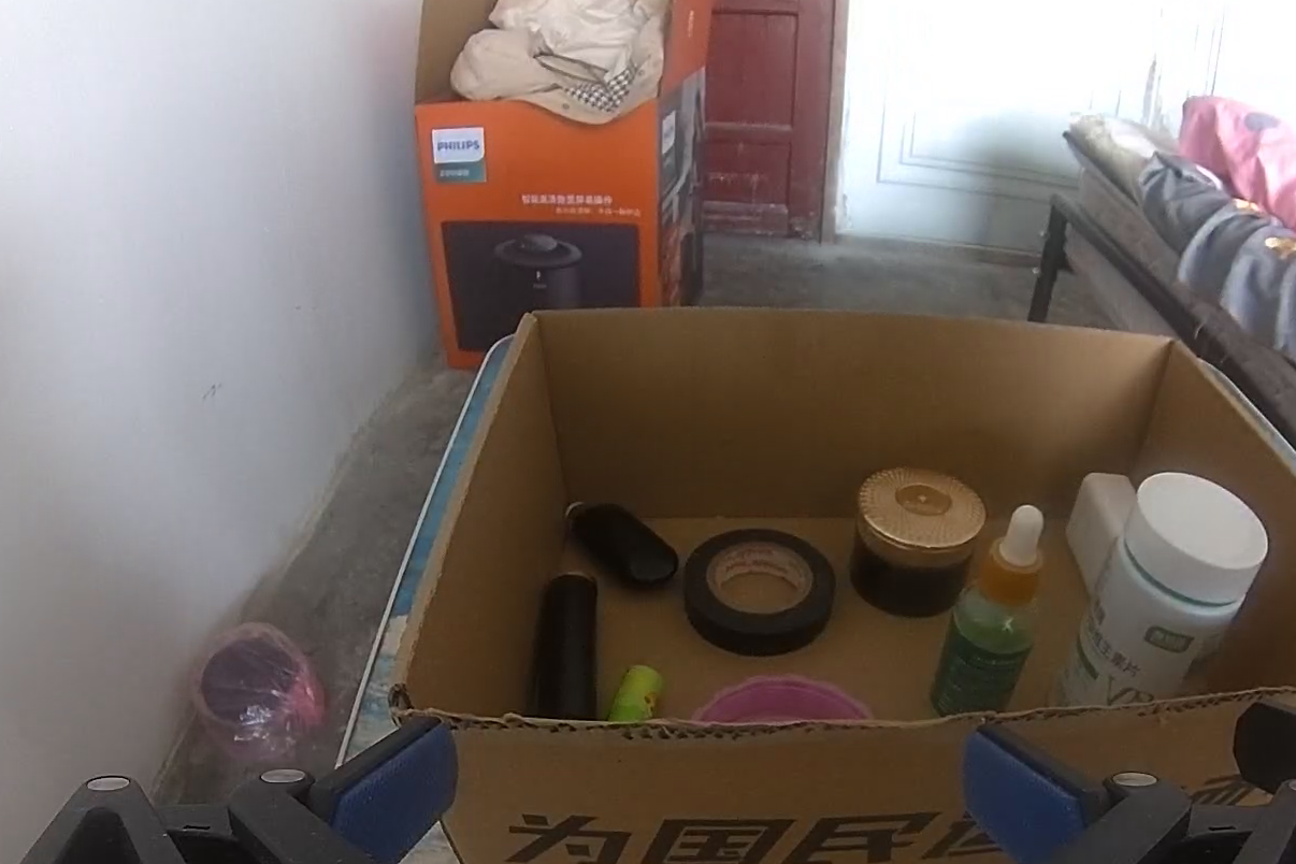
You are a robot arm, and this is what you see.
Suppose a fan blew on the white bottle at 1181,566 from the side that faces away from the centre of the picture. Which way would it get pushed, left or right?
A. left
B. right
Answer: A. left
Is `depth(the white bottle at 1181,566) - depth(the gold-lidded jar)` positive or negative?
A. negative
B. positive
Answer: A. negative
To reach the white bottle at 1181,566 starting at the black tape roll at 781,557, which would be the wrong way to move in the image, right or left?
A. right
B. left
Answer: B. left
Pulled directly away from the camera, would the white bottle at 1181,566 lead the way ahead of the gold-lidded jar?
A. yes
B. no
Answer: B. no
